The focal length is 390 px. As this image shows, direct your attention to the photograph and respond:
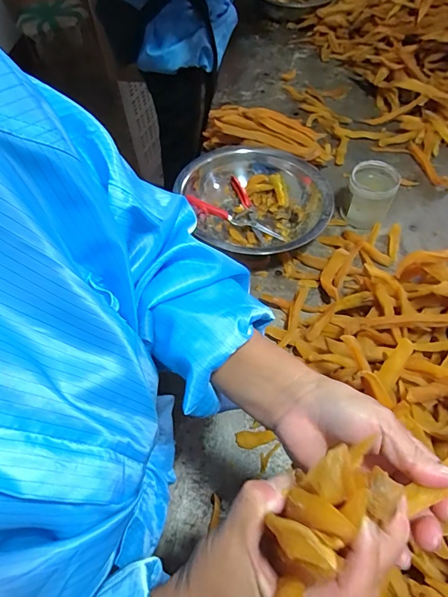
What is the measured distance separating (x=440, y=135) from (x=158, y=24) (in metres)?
0.69

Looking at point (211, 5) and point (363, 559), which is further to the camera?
point (211, 5)

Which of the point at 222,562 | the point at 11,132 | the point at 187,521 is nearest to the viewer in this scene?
the point at 11,132

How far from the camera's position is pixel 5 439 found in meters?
0.17

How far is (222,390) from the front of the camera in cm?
30.8

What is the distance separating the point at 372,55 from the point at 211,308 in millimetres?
974

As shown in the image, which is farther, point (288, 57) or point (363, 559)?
point (288, 57)

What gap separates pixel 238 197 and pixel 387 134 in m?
0.38

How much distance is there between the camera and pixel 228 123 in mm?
785

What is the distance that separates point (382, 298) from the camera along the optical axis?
57.5 centimetres

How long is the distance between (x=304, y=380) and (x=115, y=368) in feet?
0.43

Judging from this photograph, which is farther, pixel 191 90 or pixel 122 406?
pixel 191 90

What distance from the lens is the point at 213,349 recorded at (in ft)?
0.94

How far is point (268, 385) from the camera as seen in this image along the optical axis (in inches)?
11.33

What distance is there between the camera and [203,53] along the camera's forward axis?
0.95 meters

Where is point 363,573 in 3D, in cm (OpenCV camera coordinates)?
(6.8, 13.3, 19.0)

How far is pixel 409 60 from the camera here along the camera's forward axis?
0.95 m

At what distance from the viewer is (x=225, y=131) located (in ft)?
2.61

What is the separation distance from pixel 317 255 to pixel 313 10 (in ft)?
2.83

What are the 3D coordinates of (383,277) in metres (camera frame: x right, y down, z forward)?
(0.233, -0.030, 0.579)

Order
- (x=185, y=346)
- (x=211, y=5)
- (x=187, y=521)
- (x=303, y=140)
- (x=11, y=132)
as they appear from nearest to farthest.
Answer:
1. (x=11, y=132)
2. (x=185, y=346)
3. (x=187, y=521)
4. (x=303, y=140)
5. (x=211, y=5)

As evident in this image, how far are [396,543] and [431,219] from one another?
69.3 cm

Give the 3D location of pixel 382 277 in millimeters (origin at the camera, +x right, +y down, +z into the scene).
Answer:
(231, -30, 578)
